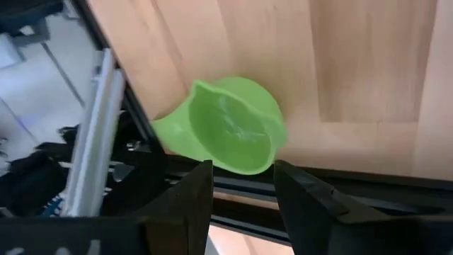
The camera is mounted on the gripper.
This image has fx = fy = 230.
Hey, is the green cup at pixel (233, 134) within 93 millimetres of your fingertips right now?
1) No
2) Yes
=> 2
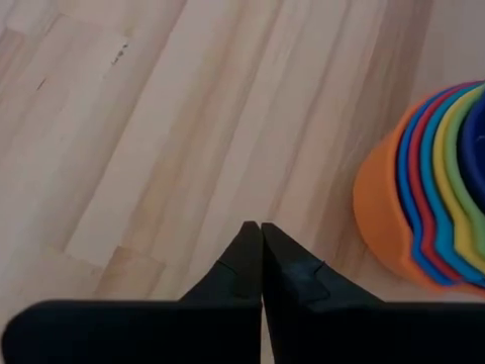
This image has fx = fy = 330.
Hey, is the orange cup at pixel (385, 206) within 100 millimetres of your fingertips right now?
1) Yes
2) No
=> 1
